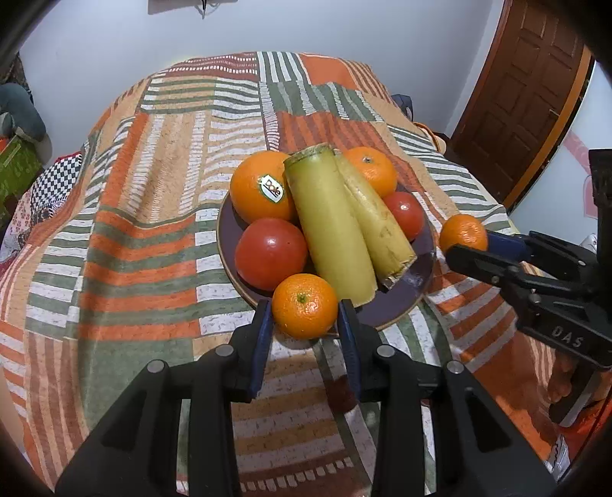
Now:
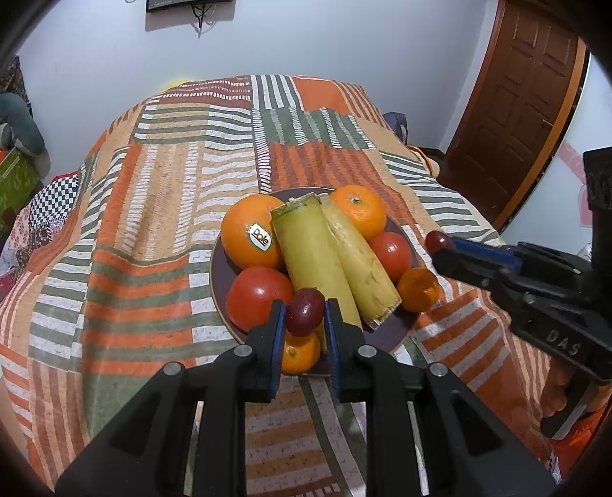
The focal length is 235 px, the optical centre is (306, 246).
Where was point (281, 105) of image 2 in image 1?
[288, 79]
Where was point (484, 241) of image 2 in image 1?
[492, 214]
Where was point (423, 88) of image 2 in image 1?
[429, 72]
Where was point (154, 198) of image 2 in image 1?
[160, 163]
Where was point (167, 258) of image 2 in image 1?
[172, 219]
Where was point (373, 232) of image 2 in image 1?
[385, 191]
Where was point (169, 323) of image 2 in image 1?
[172, 283]
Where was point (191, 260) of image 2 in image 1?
[198, 219]
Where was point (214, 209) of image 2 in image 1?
[222, 171]
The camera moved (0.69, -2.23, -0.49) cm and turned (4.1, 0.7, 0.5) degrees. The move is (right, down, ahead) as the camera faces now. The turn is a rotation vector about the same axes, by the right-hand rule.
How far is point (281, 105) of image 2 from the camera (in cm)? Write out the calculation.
Same point in image 1: (288, 79)
Lens distortion: too large to triangulate
Depth by eye ≈ 39.5 cm
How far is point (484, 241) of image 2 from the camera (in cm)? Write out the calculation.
Same point in image 1: (492, 214)
Lens distortion: too large to triangulate
Depth by eye ≈ 27.0 cm
